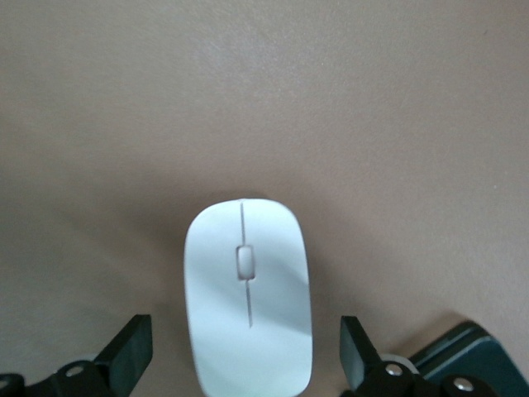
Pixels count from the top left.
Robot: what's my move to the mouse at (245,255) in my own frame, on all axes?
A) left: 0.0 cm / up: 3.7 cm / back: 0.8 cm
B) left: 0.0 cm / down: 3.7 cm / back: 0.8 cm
A) left: 0.0 cm / up: 3.7 cm / back: 0.8 cm
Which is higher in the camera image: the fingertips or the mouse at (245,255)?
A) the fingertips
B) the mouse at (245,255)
B) the mouse at (245,255)
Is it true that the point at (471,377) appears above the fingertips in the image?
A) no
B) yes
A) no
